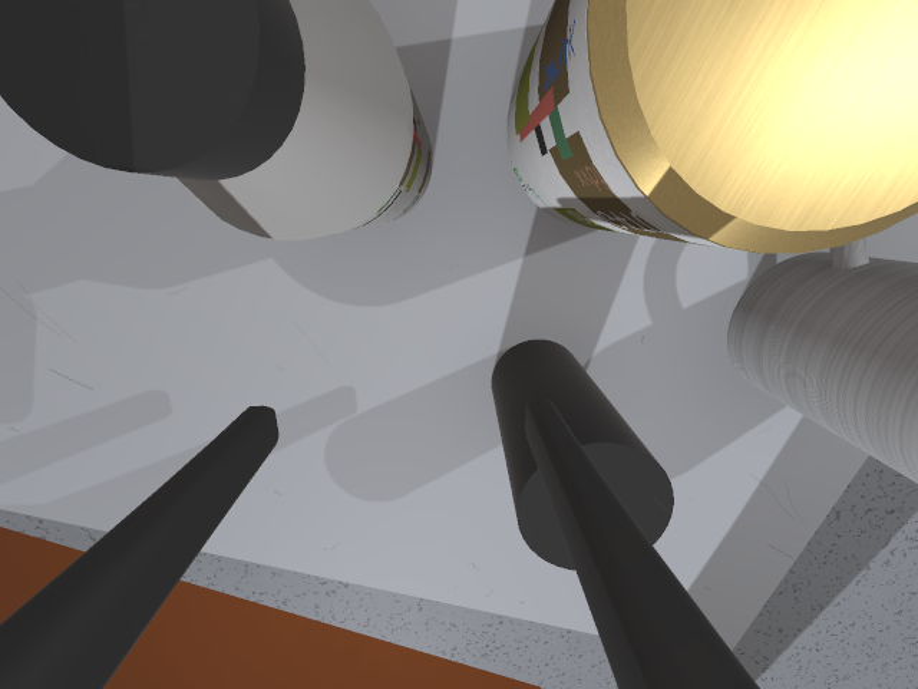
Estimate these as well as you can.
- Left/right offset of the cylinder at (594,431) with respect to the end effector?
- 52 mm right
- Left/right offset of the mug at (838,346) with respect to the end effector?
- 140 mm right
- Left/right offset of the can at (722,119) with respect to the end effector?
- 53 mm right
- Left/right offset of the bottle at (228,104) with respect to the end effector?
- 11 mm left
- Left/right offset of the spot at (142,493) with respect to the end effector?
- 146 mm left
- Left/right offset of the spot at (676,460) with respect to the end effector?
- 129 mm right
